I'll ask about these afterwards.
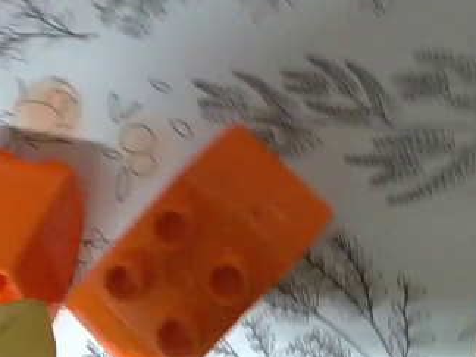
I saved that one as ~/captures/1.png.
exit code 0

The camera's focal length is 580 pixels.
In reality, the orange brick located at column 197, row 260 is 3.0 centimetres wide.
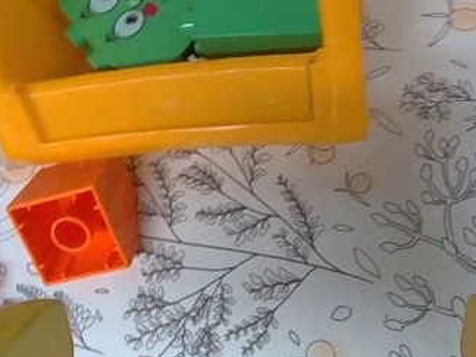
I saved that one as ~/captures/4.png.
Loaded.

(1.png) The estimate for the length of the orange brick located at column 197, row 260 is 5.8 centimetres.
